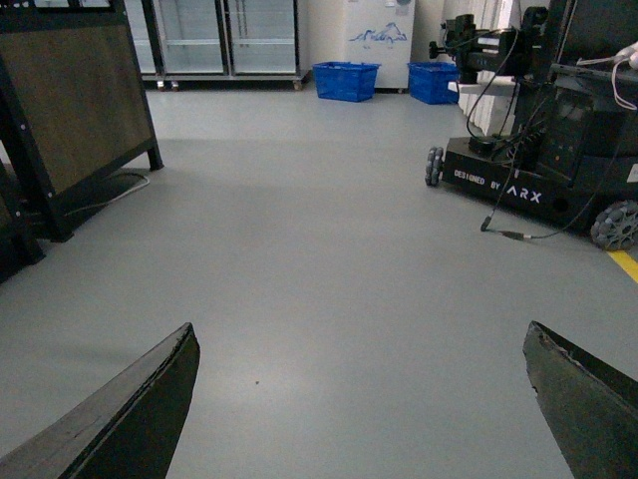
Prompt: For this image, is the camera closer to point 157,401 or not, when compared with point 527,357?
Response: Yes

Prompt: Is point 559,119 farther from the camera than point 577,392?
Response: Yes

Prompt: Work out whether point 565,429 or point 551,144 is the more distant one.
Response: Point 551,144.

